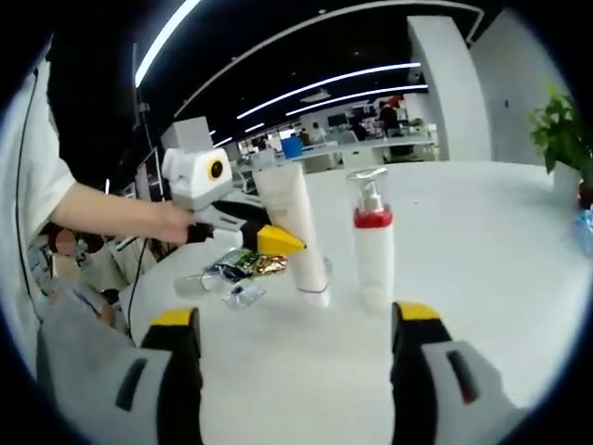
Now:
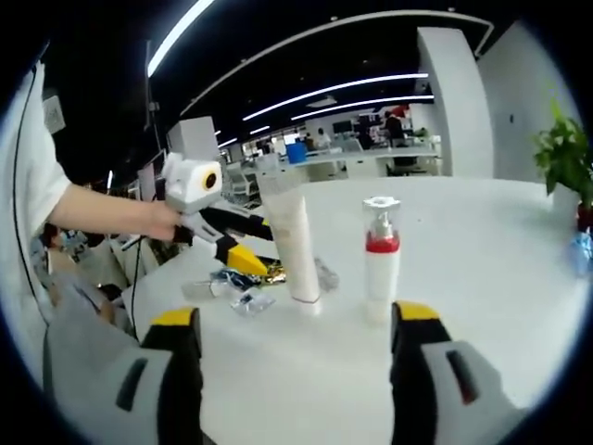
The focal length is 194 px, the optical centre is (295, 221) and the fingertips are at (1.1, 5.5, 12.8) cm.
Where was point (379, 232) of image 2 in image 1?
[367, 205]
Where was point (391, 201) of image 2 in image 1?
[378, 170]
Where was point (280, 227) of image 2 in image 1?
[276, 207]
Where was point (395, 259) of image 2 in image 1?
[387, 234]
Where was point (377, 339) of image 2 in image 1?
[375, 327]
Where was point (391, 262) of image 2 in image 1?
[383, 239]
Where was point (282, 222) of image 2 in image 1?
[278, 200]
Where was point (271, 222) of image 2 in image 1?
[267, 203]
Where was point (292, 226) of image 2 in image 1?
[289, 204]
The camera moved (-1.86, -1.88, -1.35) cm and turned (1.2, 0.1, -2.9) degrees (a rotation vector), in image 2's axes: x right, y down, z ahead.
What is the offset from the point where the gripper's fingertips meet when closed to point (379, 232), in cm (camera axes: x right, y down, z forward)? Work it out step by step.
Match in image 1: (367, 205)
Lens distortion: too large to triangulate
Depth ≈ 18.3 cm
Right of the camera ≈ 8.5 cm
Down from the camera ≈ 1.1 cm
From the fingertips = (right, down, depth) - fingertips = (8.5, 1.1, 18.3) - (1.1, 5.5, 12.8) = (7.4, -4.4, 5.5) cm
Is that point where the fingertips would close? no
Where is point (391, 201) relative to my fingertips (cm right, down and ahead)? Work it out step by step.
Match in image 1: (378, 170)
Lens distortion: too large to triangulate
Depth ≈ 18.2 cm
Right of the camera ≈ 9.9 cm
Down from the camera ≈ -2.0 cm
From the fingertips = (right, down, depth) - fingertips = (9.9, -2.0, 18.2) - (1.1, 5.5, 12.8) = (8.8, -7.5, 5.4) cm
Is that point where the fingertips would close? no
